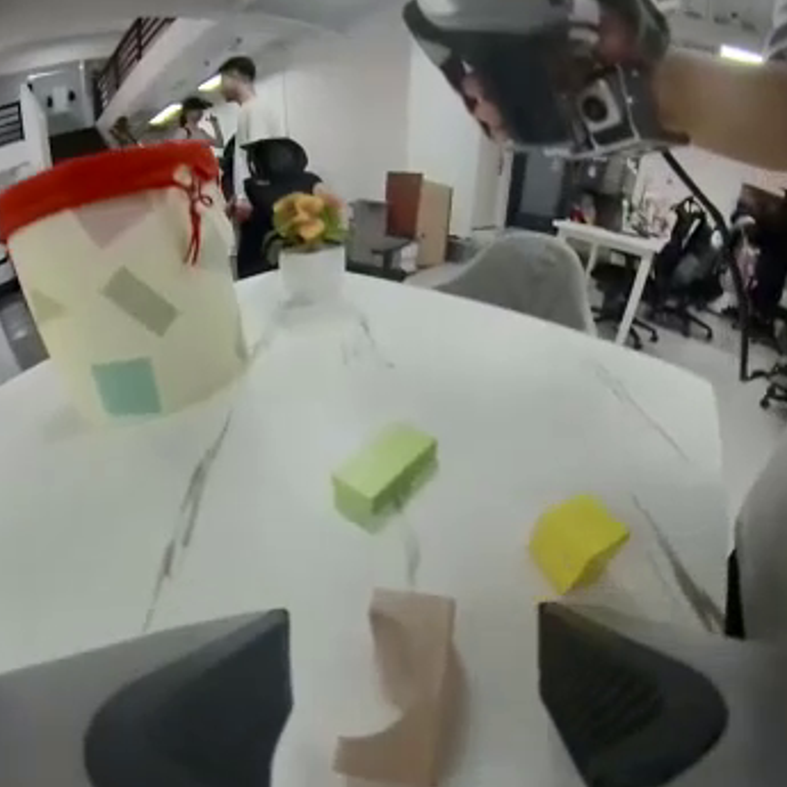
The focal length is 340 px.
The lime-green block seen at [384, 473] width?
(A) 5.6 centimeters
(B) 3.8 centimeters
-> (B)
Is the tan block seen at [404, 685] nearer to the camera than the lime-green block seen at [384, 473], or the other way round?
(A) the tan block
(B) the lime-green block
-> (A)
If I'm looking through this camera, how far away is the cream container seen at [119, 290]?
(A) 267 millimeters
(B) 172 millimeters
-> (B)
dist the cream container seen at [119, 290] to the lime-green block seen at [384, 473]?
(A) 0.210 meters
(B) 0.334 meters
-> (A)
